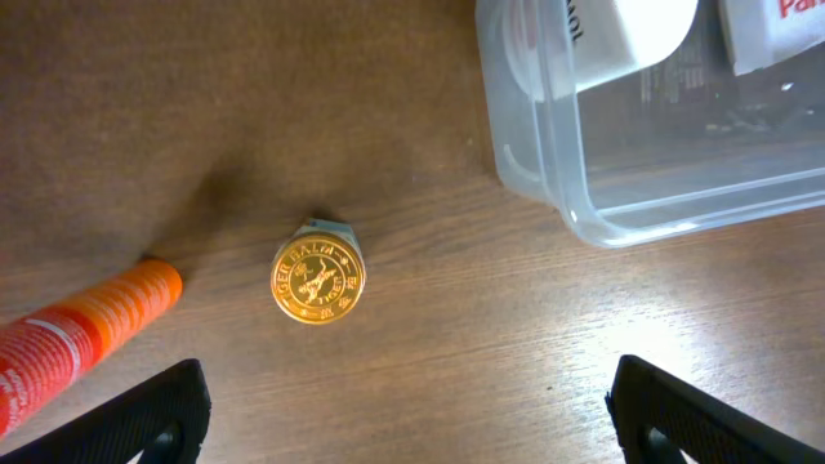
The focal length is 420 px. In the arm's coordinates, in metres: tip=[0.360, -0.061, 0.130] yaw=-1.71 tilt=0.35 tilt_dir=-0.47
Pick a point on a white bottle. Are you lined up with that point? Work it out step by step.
White bottle: pixel (628, 32)
Spot straight below the gripper: (381, 262)
Error right in the picture ≈ 0.073 m
Error up in the picture ≈ 0.092 m
Picture right, in the arm's axes = (cos(yaw), sin(yaw)) = (cos(-1.71), sin(-1.71)) = (-0.139, -0.990)
Picture up, in the arm's axes = (-sin(yaw), cos(yaw)) = (0.990, -0.139)
Move = error right × picture right + error up × picture up = 0.073 × (-0.139, -0.990) + 0.092 × (0.990, -0.139) = (0.081, -0.085) m
Goal = tip + move = (0.360, -0.061) + (0.081, -0.085) = (0.441, -0.146) m
Distance to move = √(0.081² + (-0.085)²) = 0.117 m
Lined up (within 0.02 m)? 0.117 ≥ 0.02, so no
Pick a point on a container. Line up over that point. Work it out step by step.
Container: pixel (674, 152)
Spot straight below the gripper: (381, 262)
Error right in the picture ≈ 0.172 m
Error up in the picture ≈ 0.062 m
Picture right, in the arm's axes = (cos(yaw), sin(yaw)) = (cos(-1.71), sin(-1.71)) = (-0.139, -0.990)
Picture up, in the arm's axes = (-sin(yaw), cos(yaw)) = (0.990, -0.139)
Move = error right × picture right + error up × picture up = 0.172 × (-0.139, -0.990) + 0.062 × (0.990, -0.139) = (0.037, -0.179) m
Goal = tip + move = (0.360, -0.061) + (0.037, -0.179) = (0.397, -0.240) m
Distance to move = √(0.037² + (-0.179)²) = 0.183 m
Lined up before the move (within 0.02 m)? 0.183 ≥ 0.02, so no
